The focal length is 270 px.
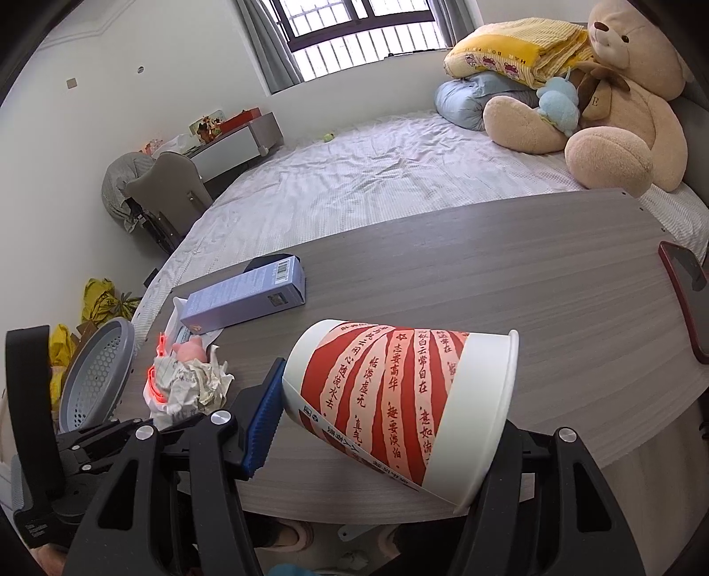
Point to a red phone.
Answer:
(687,293)

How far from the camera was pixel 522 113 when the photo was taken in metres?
0.534

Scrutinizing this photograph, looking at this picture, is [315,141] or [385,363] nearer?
[385,363]

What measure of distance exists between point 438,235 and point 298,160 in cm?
107.0

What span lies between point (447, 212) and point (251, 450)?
12.55 inches

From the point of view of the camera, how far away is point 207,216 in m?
0.961

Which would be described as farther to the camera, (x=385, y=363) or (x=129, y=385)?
(x=129, y=385)

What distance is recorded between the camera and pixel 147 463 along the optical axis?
0.157 feet

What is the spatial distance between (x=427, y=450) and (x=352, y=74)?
184.6 cm

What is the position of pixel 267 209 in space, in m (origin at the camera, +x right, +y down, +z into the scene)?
(-0.268, -0.284, 0.765)

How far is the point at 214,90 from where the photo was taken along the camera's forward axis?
120.0 cm

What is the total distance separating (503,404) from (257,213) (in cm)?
83.9

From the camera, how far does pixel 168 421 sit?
0.525 feet

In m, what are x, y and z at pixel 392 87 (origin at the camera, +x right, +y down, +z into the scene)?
(0.225, -1.314, 1.271)

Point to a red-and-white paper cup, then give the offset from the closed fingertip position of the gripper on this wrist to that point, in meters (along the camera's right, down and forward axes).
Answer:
(399,399), offset (0.011, -0.009, -0.055)

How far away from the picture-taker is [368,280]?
265 mm

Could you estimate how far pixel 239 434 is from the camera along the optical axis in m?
0.072

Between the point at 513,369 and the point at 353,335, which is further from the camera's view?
the point at 353,335

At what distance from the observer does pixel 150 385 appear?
0.711ft
